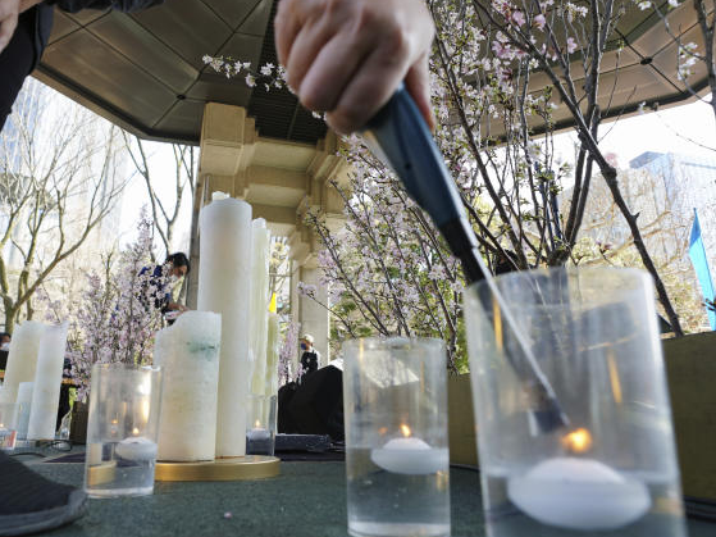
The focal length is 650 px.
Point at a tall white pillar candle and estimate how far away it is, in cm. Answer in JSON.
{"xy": [229, 309], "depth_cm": 105.8}
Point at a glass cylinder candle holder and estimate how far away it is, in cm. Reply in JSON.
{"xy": [397, 440], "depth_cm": 56.4}
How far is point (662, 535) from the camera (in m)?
0.32
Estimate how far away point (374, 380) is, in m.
0.60
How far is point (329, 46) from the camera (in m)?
0.44
